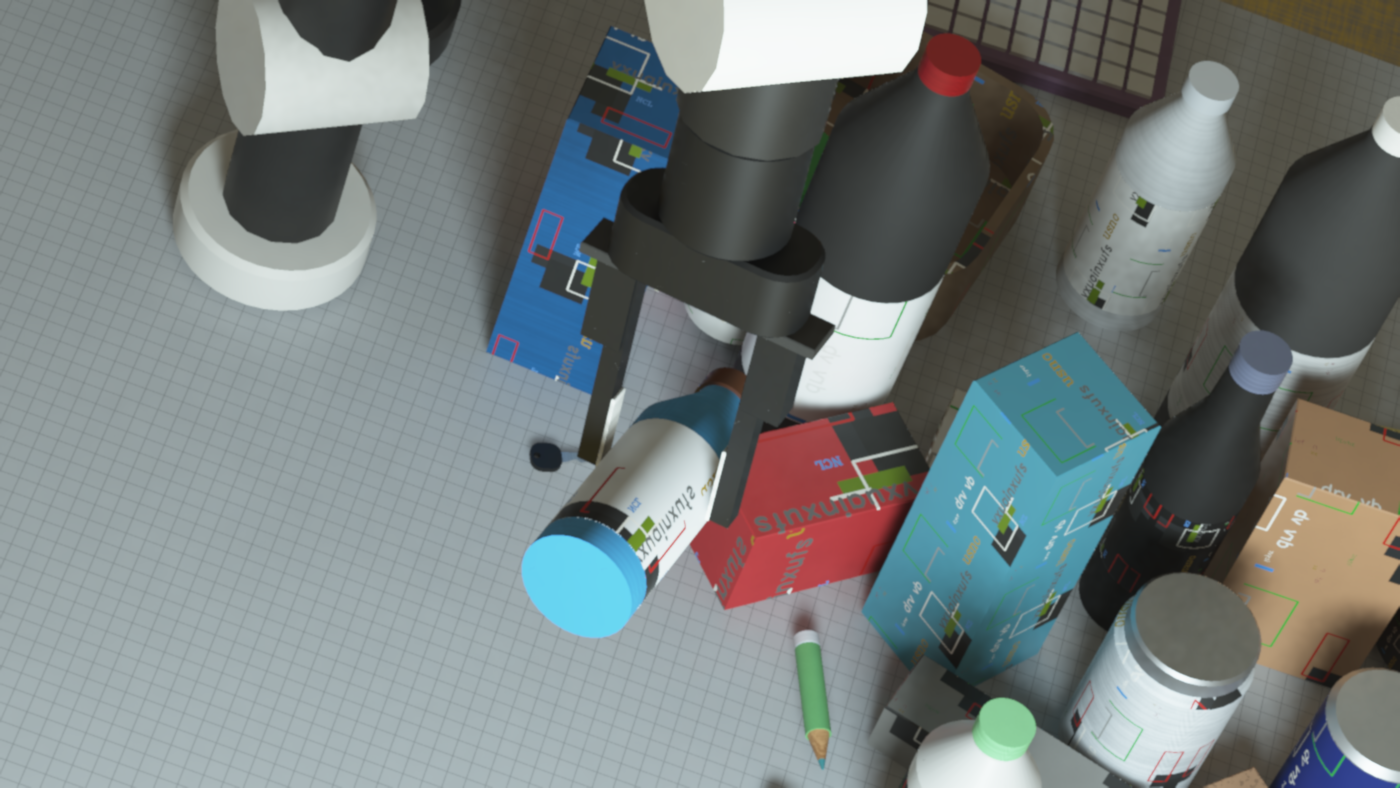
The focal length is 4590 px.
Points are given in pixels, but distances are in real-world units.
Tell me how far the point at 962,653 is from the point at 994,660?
0.144 feet

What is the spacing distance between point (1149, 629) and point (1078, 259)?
1.128ft

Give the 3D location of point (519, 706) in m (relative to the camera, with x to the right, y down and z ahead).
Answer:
(-0.097, 0.168, 2.471)

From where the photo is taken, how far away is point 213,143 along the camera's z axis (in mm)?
2611

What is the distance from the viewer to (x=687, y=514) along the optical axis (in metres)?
2.10

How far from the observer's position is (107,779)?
2.38 metres

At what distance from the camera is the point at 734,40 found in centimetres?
189.5

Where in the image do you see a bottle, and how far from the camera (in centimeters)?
(633, 511), 207.5 centimeters

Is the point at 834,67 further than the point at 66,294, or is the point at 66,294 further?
the point at 66,294

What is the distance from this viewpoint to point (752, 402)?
6.775ft

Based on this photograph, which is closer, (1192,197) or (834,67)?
(834,67)

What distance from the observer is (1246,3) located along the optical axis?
4.15 meters

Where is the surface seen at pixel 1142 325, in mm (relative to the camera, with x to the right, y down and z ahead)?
(265, -41, 2750)

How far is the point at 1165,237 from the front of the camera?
2677 millimetres

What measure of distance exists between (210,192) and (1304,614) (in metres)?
0.66

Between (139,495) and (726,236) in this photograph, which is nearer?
(726,236)

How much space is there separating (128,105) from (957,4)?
53.6cm

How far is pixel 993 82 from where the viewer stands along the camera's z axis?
275.8 centimetres
